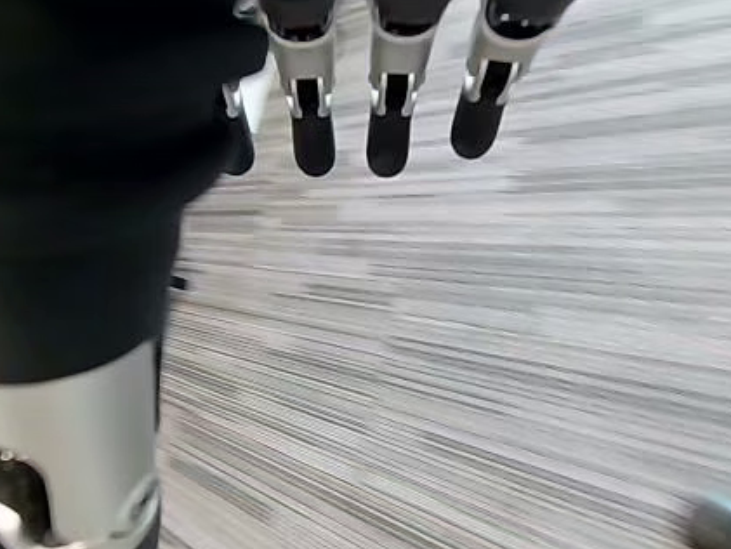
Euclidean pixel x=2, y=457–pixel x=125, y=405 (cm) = 1.5
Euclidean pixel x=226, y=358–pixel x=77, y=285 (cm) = 98.4
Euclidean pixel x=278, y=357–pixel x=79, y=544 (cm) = 86.4
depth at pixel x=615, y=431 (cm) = 59.9
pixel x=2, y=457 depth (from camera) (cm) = 6.0
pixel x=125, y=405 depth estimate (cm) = 6.7
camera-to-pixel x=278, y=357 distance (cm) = 91.9
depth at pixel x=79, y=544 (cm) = 6.8
